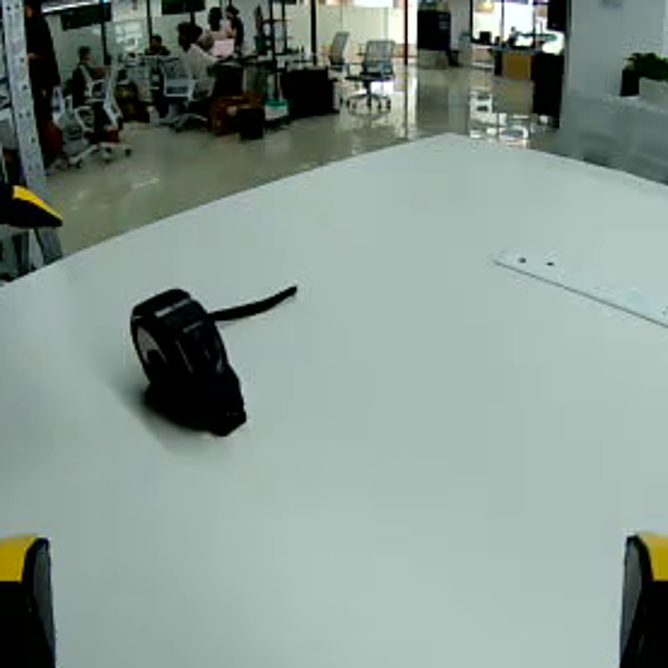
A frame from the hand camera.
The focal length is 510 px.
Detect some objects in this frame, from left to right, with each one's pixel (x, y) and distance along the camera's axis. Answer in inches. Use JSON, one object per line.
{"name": "white office chair", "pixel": [75, 119], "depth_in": 159.3}
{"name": "white office chair", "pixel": [107, 121], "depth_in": 169.7}
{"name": "black tape measure", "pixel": [177, 343], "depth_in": 13.0}
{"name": "white office chair", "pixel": [177, 83], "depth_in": 187.0}
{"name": "white office chair", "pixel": [377, 56], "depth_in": 213.1}
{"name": "white office chair", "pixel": [601, 133], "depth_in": 39.9}

